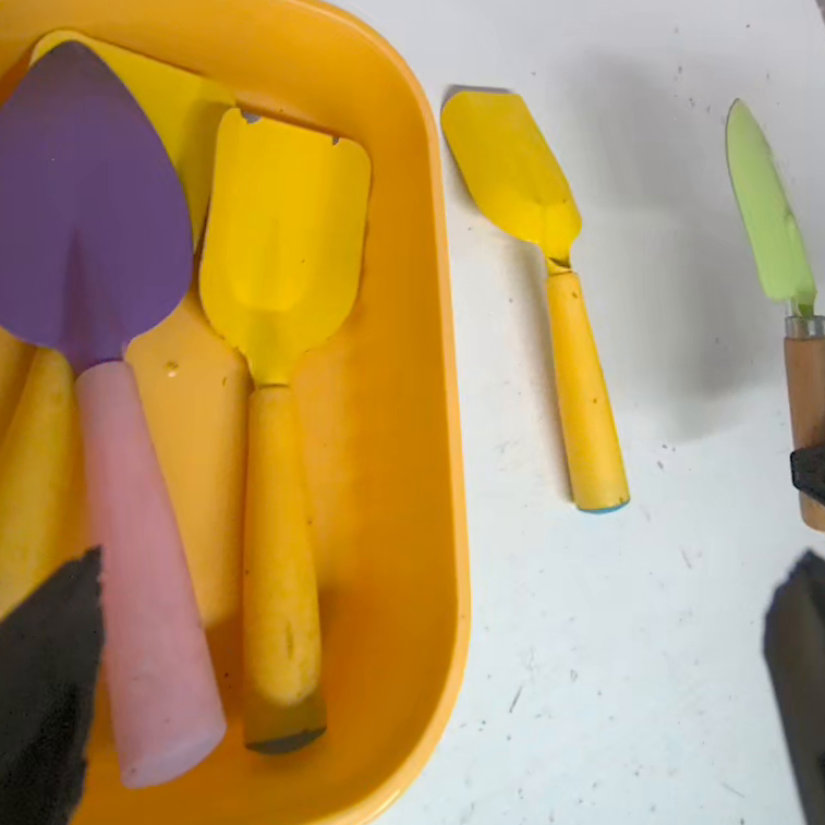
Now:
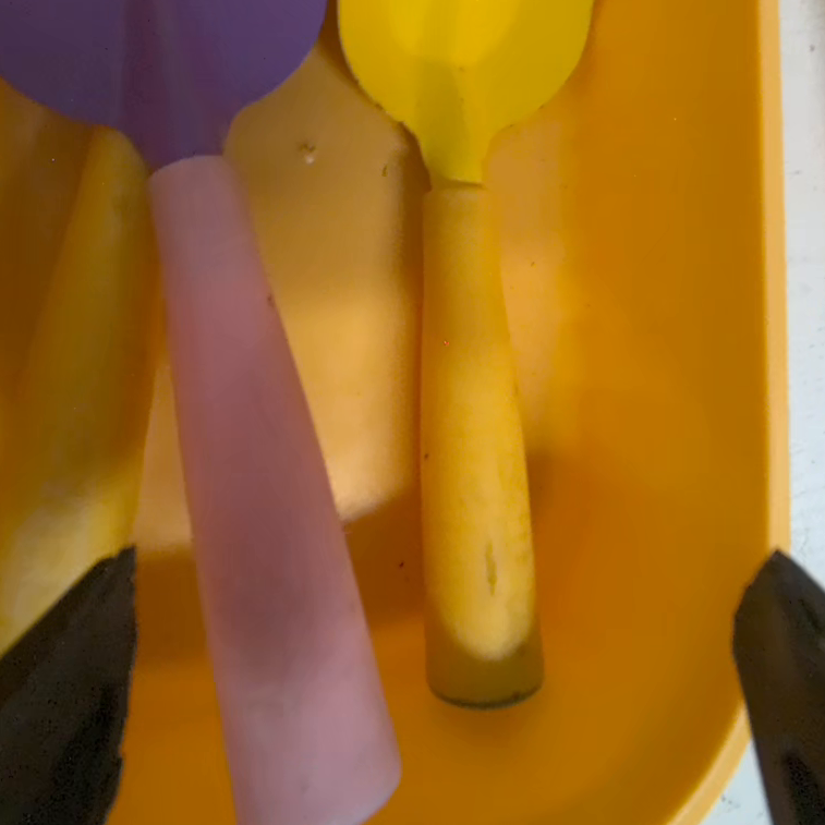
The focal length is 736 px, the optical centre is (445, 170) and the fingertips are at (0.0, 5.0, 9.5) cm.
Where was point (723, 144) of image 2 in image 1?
[424, 348]
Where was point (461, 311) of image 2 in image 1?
[272, 466]
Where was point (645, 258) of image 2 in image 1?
[390, 427]
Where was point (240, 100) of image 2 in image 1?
[135, 331]
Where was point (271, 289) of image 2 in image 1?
[152, 439]
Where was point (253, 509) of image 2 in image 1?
[139, 564]
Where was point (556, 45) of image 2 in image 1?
[336, 299]
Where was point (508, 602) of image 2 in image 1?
[301, 664]
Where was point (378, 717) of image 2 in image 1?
[213, 688]
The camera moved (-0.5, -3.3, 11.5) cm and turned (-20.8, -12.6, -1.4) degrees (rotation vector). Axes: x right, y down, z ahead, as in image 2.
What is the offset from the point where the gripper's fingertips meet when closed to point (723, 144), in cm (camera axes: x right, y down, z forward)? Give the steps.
In image 1: (424, 348)
Lens distortion: small
With the camera's turn undone = (424, 348) rotated by (20.8, 12.6, 1.4) degrees = (587, 78)
Parallax in x = 587 - 723 = -136 px
Pixels from centre = 587 - 445 = 142 px
Depth = (focal length × move right - pixels from centre × move ahead) / parallax = (736 × (-0.5) - 142 × 11.5) / (-136) = (-368 - 1633) / (-136) = -2001 / (-136) = 14.7 cm
Right of the camera = (x - centre x) × depth / focal length = (723 - 445) × 14.7 / 736 = 5.6 cm
Down from the camera = (y - centre y) × depth / focal length = (144 - 170) × 14.7 / 736 = -0.5 cm
From the fingertips = (right, down, depth) - fingertips = (5.6, -0.5, 14.7) - (0.0, 5.0, 9.5) = (5.6, -5.5, 5.2) cm
Is that point where the fingertips would close? no
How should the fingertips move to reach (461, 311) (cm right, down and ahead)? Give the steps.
In image 1: (272, 466)
Lens distortion: small, but non-square pixels can throw off triangulation
Depth by eye ≈ 16.6 cm
Right of the camera ≈ 0.4 cm
Down from the camera ≈ 3.0 cm
From the fingertips = (right, down, depth) - fingertips = (0.4, 3.0, 16.6) - (0.0, 5.0, 9.5) = (0.4, -2.0, 7.1) cm
Is that point where the fingertips would close? no
